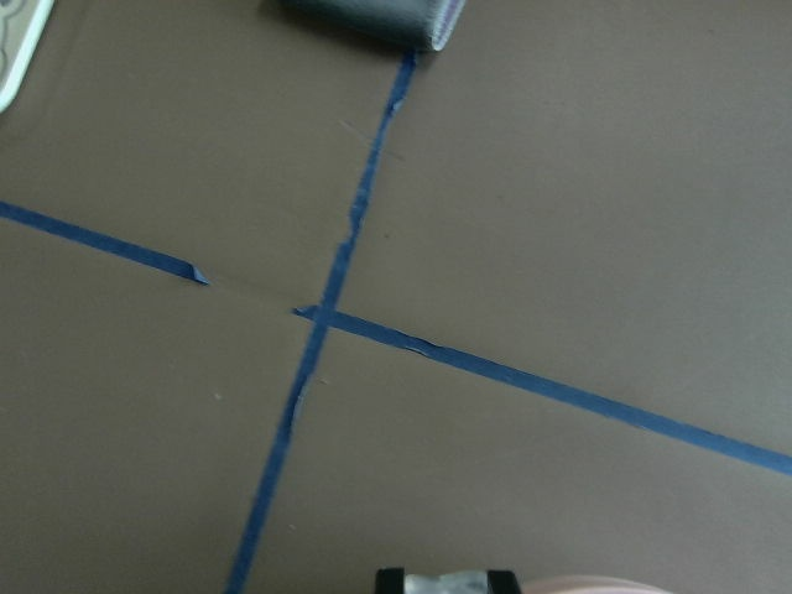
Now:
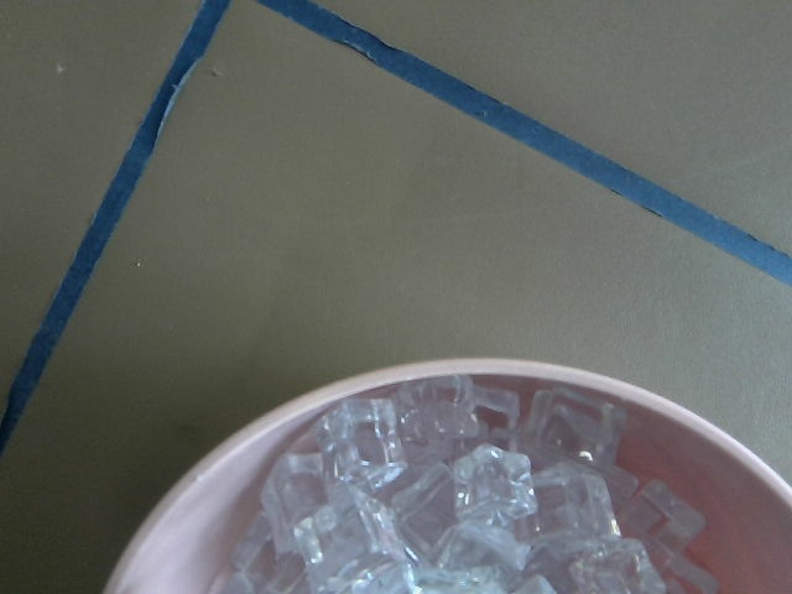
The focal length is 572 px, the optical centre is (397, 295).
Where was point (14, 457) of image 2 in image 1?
out of view
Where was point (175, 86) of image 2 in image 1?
[298, 395]
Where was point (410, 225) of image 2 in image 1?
[474, 464]
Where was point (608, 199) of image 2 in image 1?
[604, 423]
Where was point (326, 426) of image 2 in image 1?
out of view
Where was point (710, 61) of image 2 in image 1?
[648, 320]
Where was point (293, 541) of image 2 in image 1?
out of view
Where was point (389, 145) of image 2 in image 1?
[449, 411]
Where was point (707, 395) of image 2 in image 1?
[709, 551]
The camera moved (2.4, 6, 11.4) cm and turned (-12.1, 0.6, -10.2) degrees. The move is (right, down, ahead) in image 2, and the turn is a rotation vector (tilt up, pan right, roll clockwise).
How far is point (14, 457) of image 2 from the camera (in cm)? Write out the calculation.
Same point in image 1: out of view, so can't triangulate
Estimated depth ≈ 24.3 cm
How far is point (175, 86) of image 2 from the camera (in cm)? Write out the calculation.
Same point in image 1: (298, 395)
Lens distortion: small
Corrected for the turn = (298, 395) rotated by (12.1, -0.6, 10.2) degrees = (288, 254)
Shift in y = 254 − 86 = 168 px
Pixels from centre = 254 − 295 = -41 px
Depth = (focal length × move down − pixels from centre × move ahead) / shift = (572 × 6 − (-41) × 11.4) / 168 = (3432 − (-467.4)) / 168 = 3899.4 / 168 = 23.2 cm
